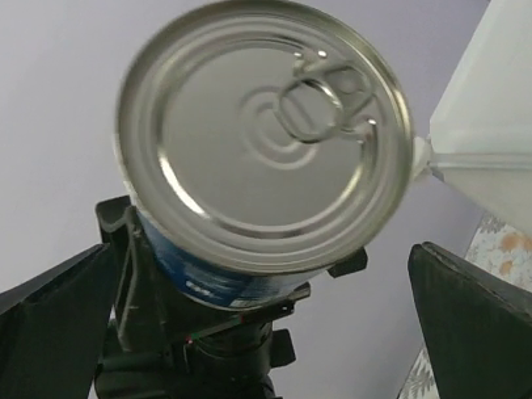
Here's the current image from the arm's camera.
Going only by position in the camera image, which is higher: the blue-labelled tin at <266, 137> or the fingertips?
the blue-labelled tin at <266, 137>
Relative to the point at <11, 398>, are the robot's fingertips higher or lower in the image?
higher
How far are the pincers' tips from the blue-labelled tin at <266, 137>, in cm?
3.5
